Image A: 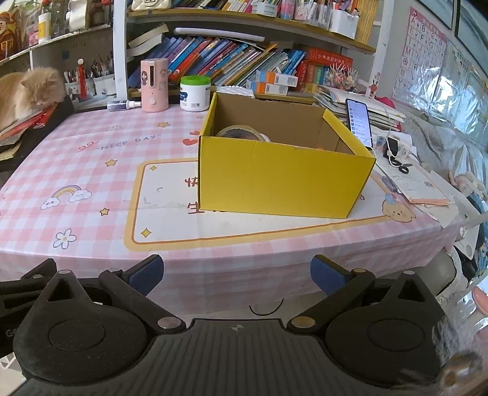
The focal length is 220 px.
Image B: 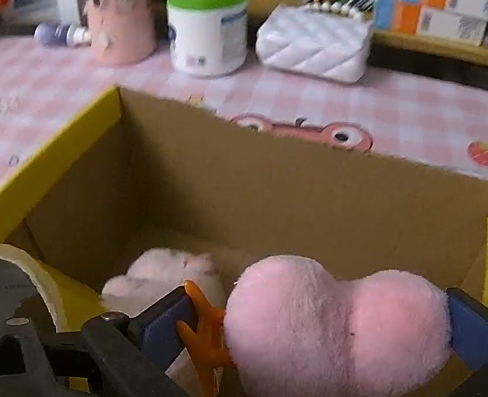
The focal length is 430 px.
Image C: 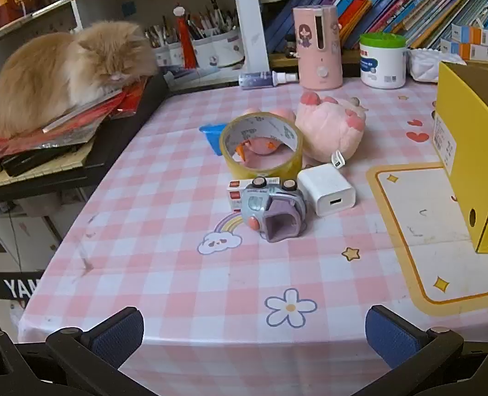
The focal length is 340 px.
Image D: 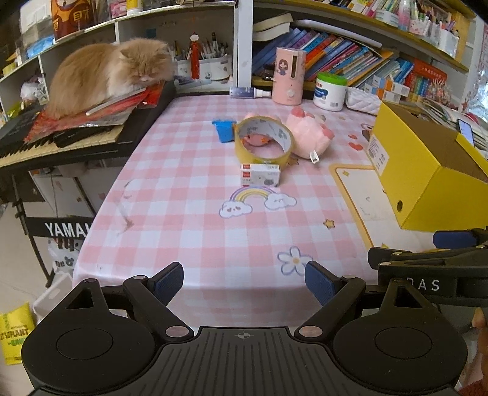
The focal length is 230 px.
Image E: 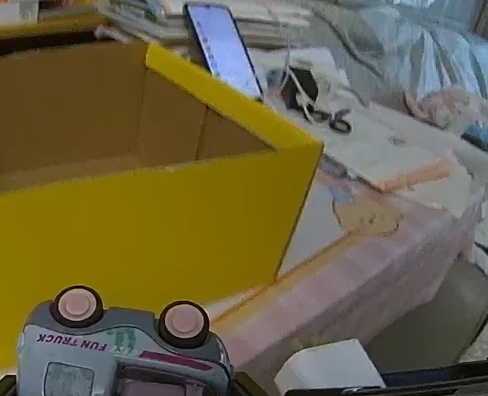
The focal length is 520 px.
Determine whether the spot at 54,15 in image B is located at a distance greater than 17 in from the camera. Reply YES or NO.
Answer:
YES
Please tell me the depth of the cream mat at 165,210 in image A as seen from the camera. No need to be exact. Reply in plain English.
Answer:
Depth: 13 in.
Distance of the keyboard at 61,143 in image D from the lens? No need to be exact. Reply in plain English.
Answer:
Looks like 16 in.
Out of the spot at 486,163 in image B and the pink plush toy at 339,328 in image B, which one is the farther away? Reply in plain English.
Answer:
The spot at 486,163 in image B, by depth.
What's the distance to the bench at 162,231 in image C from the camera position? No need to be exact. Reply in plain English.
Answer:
14 in, roughly.
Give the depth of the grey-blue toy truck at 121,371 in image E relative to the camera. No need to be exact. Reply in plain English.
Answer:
The grey-blue toy truck at 121,371 in image E sits about 5 in away.
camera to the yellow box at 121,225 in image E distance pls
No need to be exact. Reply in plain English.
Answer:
10 in or so.
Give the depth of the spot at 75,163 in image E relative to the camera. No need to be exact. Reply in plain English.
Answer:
19 in, roughly.
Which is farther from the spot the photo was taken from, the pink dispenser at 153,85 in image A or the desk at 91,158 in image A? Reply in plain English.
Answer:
That would be the pink dispenser.
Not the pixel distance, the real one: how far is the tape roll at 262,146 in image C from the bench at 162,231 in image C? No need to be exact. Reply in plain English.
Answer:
It's about 7 in.
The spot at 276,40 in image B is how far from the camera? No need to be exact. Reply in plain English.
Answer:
18 in or so.
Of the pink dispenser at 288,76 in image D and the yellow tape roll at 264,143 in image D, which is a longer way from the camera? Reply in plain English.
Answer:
The pink dispenser is farther.
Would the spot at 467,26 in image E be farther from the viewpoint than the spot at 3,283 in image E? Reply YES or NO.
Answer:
YES
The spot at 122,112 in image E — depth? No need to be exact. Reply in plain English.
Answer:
19 in from the camera.
